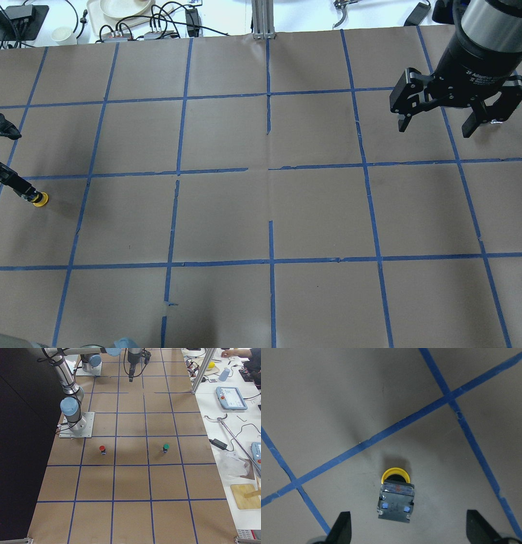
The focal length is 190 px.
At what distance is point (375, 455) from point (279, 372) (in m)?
0.162

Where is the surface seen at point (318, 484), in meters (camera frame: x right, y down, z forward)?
(-0.104, 0.052, 0.265)

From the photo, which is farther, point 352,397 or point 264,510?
point 264,510

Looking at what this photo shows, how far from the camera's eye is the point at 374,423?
0.250m

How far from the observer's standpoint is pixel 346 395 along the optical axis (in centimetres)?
24.5

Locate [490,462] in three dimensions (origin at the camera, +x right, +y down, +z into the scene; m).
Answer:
(0.133, 0.021, 0.256)

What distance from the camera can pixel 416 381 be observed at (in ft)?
0.790

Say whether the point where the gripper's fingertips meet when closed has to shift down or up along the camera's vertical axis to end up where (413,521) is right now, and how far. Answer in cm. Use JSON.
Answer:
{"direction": "down", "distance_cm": 5.1}

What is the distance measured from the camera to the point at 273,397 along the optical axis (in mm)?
246

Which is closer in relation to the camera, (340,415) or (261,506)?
(340,415)

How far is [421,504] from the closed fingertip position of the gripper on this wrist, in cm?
11.4

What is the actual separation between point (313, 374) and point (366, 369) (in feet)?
0.222

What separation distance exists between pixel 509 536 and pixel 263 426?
37.8 centimetres

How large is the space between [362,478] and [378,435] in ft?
0.206

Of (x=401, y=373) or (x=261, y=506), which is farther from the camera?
(x=261, y=506)

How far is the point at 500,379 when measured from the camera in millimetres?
239

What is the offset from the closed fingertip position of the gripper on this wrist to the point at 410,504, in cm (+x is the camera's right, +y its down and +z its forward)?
(0.6, 0.3, 3.6)

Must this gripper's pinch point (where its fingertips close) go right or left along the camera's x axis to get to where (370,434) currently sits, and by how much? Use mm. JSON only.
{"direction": "left", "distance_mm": 42}

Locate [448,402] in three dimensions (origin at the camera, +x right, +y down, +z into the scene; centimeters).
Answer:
(7.2, -5.7, 24.4)

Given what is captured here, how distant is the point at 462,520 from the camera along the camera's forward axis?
0.271 m

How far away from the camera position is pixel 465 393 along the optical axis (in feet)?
0.794

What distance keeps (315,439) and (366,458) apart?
73mm

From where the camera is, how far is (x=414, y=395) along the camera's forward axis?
243 mm

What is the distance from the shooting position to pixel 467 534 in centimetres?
14.4

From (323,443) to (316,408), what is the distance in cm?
4.7
